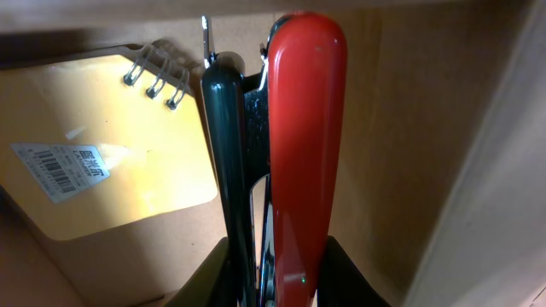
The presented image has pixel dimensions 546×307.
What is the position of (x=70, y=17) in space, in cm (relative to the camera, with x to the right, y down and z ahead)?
(-7.4, -4.9, 9.9)

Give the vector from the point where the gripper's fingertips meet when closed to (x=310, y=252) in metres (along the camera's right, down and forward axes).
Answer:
(0.010, -0.008, -0.023)

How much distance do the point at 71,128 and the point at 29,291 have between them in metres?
0.09

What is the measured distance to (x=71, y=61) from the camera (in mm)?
96

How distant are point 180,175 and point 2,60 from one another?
2.98 inches

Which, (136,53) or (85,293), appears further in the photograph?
(85,293)

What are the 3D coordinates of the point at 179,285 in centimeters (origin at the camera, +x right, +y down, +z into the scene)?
(-6.7, 9.2, 19.4)

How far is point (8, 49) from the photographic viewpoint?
97mm

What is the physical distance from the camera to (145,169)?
125 mm

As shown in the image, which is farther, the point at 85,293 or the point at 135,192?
the point at 85,293

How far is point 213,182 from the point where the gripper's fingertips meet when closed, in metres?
0.06

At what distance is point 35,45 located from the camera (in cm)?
9.9

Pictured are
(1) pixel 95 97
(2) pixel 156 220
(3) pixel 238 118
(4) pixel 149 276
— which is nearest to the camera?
(3) pixel 238 118

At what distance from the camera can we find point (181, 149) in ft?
0.41

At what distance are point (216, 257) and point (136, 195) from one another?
0.244 feet

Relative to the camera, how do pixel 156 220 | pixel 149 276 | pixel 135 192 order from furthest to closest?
1. pixel 149 276
2. pixel 156 220
3. pixel 135 192

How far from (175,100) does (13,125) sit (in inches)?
2.25

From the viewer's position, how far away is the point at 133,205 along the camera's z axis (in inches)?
5.24

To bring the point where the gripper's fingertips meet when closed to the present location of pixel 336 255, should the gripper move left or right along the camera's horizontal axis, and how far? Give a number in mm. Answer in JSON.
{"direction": "right", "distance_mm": 18}

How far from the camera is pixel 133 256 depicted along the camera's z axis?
0.17 meters

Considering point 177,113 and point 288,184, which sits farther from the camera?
point 177,113

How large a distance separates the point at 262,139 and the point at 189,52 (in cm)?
7.4

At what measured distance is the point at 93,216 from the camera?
0.426 ft

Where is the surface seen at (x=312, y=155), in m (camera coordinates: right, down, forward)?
(0.008, 0.000, 0.060)

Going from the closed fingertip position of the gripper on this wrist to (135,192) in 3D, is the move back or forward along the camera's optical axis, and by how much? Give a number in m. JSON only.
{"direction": "forward", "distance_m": 0.034}

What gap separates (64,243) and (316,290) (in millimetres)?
140

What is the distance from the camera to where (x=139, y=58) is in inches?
4.08
